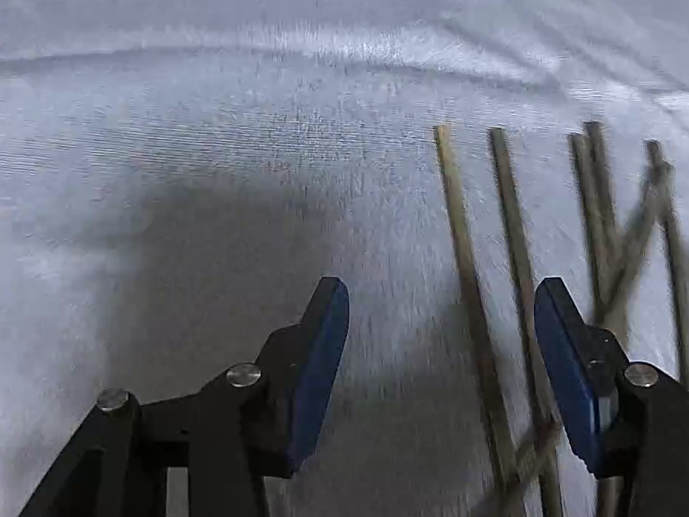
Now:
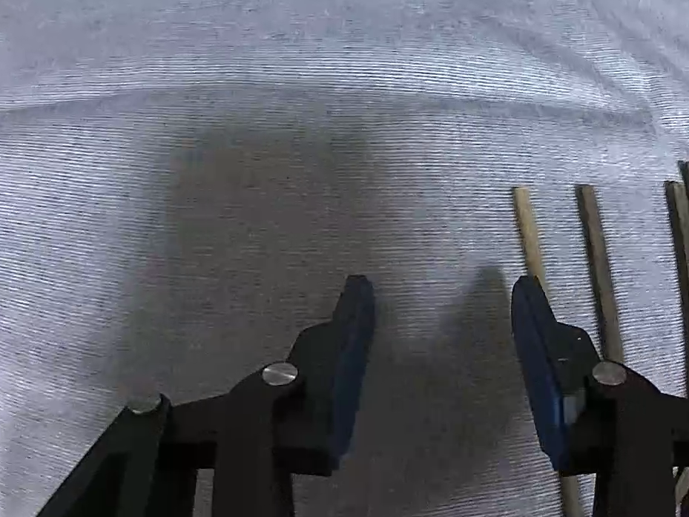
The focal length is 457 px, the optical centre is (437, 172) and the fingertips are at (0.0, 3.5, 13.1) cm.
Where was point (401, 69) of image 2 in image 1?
[355, 42]
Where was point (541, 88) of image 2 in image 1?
[464, 62]
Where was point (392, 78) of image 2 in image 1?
[347, 49]
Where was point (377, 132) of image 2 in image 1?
[332, 89]
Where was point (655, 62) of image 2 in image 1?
[567, 50]
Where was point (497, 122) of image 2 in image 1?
[425, 81]
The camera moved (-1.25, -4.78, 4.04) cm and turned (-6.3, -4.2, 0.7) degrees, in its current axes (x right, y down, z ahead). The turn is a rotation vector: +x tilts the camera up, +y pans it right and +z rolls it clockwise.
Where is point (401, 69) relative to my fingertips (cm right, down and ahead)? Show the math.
Same point in image 1: (355, 42)
Lens distortion: small
With the camera's turn undone = (355, 42) rotated by (6.3, 4.2, -0.7) degrees = (385, -12)
Disparity in y = -12 - 69 = -81 px
Pixels from centre = -12 - 172 = -184 px
Depth = (focal length * move down - pixels from centre * move ahead) / disparity = (457 * (-4.78) - (-184) * 4.04) / (-81) = (-2184.46 - (-743.36)) / (-81) = -1441.1 / (-81) = 17.8 cm
Right of the camera = (x - centre x) * depth / focal length = (401 - 437) * 17.8 / 457 = -1.4 cm
Down from the camera = (y - centre y) * depth / focal length = (69 - 172) * 17.8 / 457 = -4.0 cm
From the fingertips = (right, down, depth) - fingertips = (-1.4, -4.0, 17.8) - (0.0, 3.5, 13.1) = (-1.4, -7.5, 4.7) cm
Would closing now pinch that exact spot? no
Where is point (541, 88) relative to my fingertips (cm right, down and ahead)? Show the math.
Same point in image 1: (464, 62)
Lens distortion: small
With the camera's turn undone = (464, 62) rotated by (6.3, 4.2, -0.7) degrees = (498, 6)
Disparity in y = 6 - 88 = -82 px
Pixels from centre = 6 - 172 = -166 px
Depth = (focal length * move down - pixels from centre * move ahead) / disparity = (457 * (-4.78) - (-166) * 4.04) / (-82) = (-2184.46 - (-670.64)) / (-82) = -1513.82 / (-82) = 18.5 cm
Right of the camera: about 4.3 cm
Down from the camera: about -3.5 cm
From the fingertips = (right, down, depth) - fingertips = (4.3, -3.5, 18.5) - (0.0, 3.5, 13.1) = (4.3, -7.0, 5.4) cm
Would closing now pinch that exact spot? no
